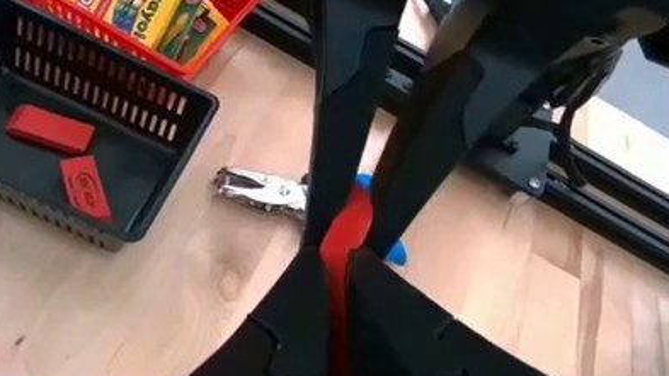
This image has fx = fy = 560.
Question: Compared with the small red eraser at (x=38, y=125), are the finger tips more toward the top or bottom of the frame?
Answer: bottom

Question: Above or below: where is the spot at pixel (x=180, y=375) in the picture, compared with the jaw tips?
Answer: below

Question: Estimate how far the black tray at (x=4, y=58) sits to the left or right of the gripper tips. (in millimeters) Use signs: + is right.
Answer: -196

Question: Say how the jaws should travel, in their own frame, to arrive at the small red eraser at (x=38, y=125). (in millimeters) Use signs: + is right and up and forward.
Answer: -166, -33, 241

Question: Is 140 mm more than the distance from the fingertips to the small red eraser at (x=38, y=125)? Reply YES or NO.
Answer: NO

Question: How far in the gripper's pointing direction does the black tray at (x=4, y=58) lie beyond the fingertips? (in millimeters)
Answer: 271

